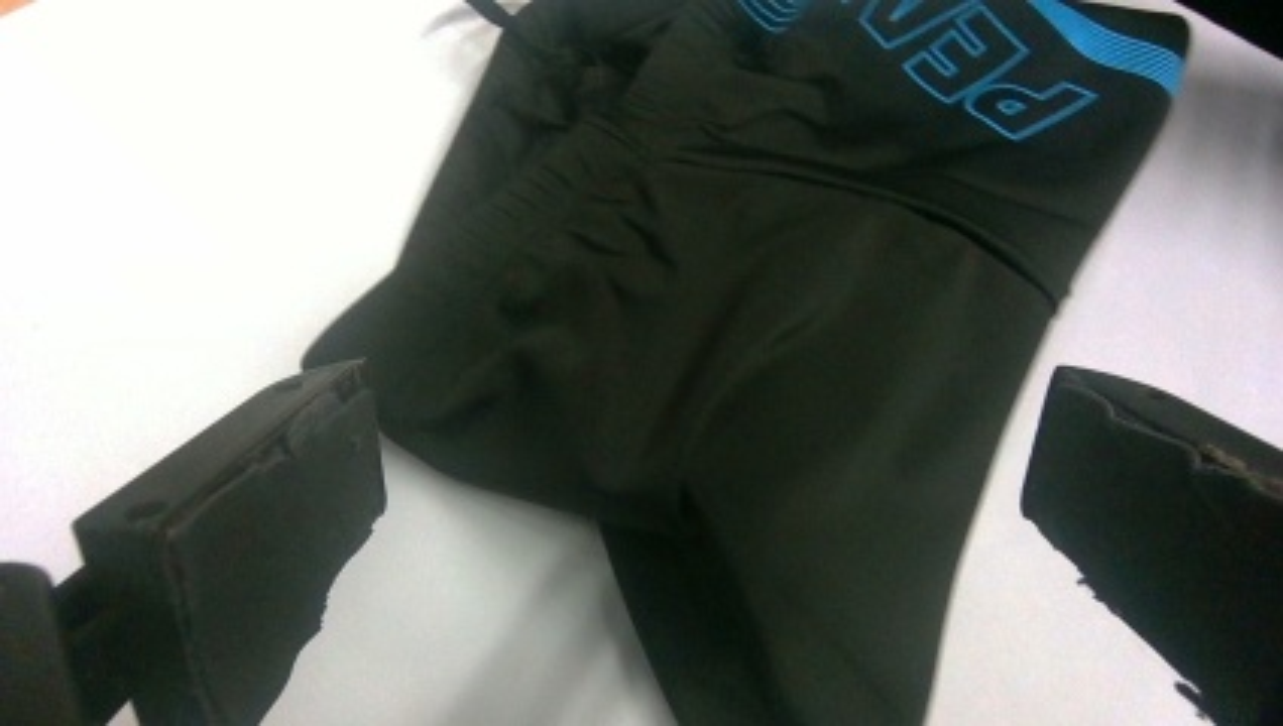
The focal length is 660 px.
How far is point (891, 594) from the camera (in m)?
0.192
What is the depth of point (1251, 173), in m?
0.342
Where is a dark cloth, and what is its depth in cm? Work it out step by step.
Pixel: (757, 255)
Edges: (439, 171), (1011, 403)
Span in the image = sqrt((1011 - 439)^2 + (403 - 171)^2) = 617 px
Actual span: about 21.8 cm
Distance = focal length * actual span / span in the image = 660 * 21.8 / 617 = 23.3 cm
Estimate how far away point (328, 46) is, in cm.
26.2
